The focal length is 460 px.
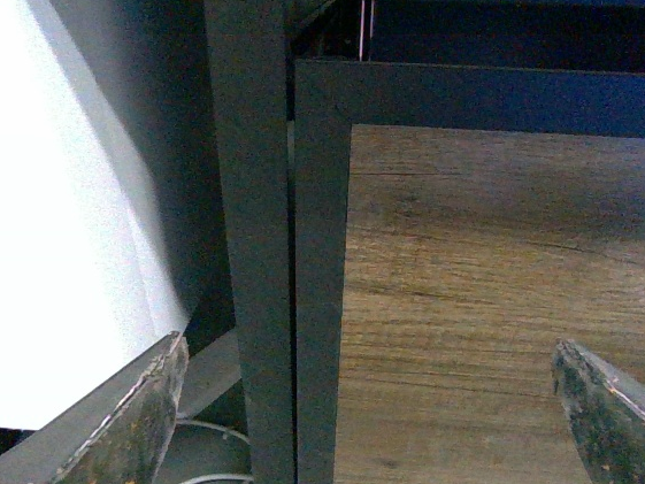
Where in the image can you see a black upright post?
[254, 262]

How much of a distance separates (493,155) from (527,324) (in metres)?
0.12

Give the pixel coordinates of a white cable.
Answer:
(208,478)

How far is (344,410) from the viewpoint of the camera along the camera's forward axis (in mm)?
349

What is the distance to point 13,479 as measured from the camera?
0.196 ft

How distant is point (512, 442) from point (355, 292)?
18.9cm

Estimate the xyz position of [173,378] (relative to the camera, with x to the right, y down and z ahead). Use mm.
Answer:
(-30, 28, 93)

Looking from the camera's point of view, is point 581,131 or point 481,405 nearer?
point 581,131

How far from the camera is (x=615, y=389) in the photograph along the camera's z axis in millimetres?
79

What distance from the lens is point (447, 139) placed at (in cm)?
23.0

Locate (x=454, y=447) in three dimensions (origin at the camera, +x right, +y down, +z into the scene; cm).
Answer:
(10.6, 16.6, 36.2)

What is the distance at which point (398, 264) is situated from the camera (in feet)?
0.89

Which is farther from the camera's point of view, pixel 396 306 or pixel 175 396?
pixel 396 306

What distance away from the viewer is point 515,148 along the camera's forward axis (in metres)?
0.23

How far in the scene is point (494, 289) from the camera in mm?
275

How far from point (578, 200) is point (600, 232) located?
0.03 meters

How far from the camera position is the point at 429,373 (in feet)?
1.05
